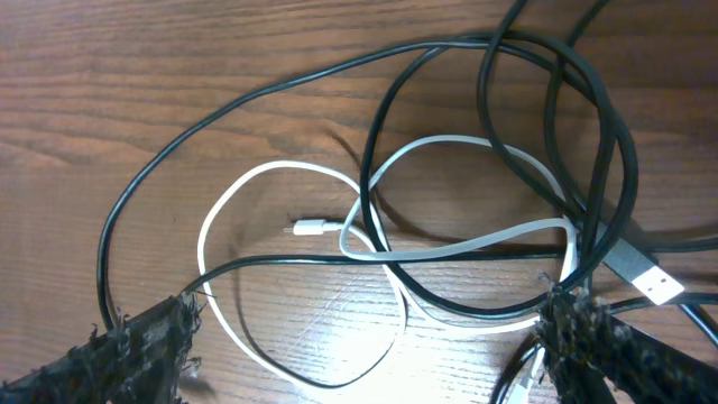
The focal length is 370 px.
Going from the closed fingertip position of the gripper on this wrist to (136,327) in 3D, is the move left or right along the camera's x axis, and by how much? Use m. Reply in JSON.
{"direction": "left", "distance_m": 0.043}

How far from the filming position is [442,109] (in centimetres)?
19.5

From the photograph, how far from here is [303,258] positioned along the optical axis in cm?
21.0

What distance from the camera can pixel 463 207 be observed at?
0.189 meters

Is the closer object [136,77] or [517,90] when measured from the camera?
[517,90]

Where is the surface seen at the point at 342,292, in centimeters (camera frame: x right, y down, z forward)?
(-0.7, 5.2, 20.4)

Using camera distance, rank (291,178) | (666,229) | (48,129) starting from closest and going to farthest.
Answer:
(666,229) < (291,178) < (48,129)

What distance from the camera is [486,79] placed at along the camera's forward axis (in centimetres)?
18.6

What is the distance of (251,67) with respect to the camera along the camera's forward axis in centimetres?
22.8

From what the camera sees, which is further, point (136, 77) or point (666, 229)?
point (136, 77)

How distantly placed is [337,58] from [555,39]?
0.115 metres

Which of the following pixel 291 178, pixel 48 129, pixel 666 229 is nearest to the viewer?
pixel 666 229

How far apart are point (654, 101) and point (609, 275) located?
0.084m

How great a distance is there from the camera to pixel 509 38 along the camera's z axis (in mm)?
187

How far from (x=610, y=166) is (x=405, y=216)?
3.97 inches

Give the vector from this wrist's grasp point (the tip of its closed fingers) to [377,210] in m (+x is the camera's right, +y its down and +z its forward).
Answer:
(0.012, -0.029, 0.107)

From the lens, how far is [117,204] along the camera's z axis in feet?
0.816

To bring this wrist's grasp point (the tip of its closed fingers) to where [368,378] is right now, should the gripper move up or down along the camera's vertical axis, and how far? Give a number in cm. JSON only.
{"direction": "down", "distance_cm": 6.3}

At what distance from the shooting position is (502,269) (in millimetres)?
182

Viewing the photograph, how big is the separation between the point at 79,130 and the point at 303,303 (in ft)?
0.699

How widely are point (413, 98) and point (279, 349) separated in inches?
6.42

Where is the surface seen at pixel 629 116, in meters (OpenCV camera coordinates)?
(0.130, -0.040, 0.170)

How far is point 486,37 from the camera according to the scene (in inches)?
7.43

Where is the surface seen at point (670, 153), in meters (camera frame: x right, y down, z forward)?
(0.144, -0.022, 0.165)

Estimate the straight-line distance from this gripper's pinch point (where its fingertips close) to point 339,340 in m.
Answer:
0.118

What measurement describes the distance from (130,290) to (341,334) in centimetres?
15.1
